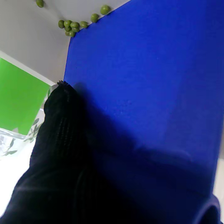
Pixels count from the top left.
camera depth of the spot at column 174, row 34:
6.9 centimeters
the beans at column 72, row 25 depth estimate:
12.4 centimeters
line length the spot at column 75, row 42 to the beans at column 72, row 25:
1.2 centimeters
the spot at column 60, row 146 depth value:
6.6 centimeters
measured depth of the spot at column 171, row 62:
6.7 centimeters
